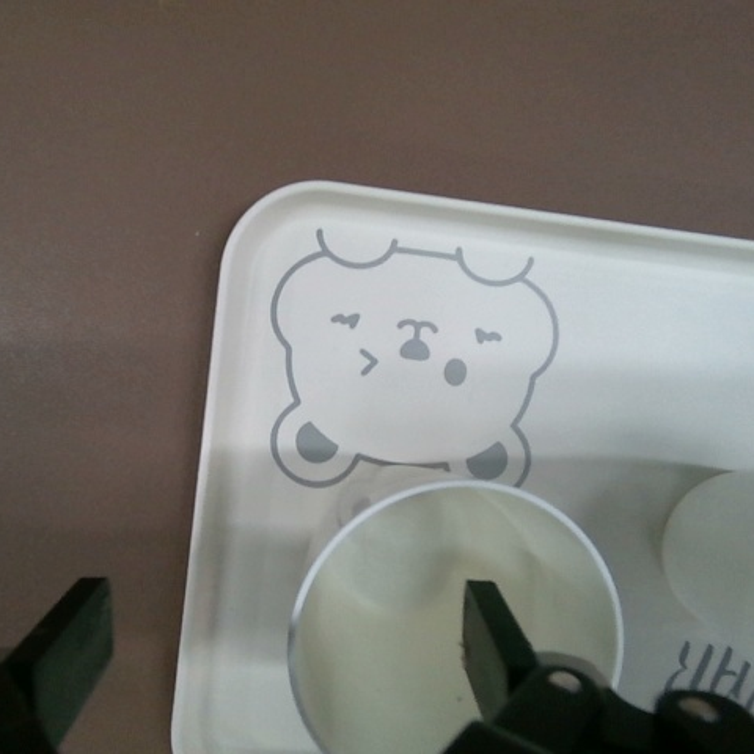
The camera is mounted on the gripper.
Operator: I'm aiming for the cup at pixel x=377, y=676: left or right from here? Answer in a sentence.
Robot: Horizontally, the cup at pixel x=377, y=676 is offset from the gripper to the right.
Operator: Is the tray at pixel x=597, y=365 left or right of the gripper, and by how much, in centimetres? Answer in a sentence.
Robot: The arm's lateral step to align the jaws with the tray at pixel x=597, y=365 is 11.0 cm right.
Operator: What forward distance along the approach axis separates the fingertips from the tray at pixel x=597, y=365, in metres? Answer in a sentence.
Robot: Measured along the approach axis, the fingertips are short of the tray at pixel x=597, y=365 by 0.064 m.
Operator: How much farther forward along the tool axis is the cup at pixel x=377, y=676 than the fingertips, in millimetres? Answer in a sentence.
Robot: Counting only the direction the gripper points, the cup at pixel x=377, y=676 is ahead of the jaw tips by 21 mm.
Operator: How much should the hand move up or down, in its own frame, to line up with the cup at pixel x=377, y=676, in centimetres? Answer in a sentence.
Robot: In the gripper's own frame, the vertical correction needed to align with the cup at pixel x=377, y=676 is 3.0 cm down.
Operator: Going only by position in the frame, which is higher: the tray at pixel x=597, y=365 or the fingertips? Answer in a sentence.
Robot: The tray at pixel x=597, y=365 is higher in the frame.
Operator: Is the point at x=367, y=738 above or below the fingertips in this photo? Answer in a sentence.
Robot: The point at x=367, y=738 appears below the fingertips in the photo.
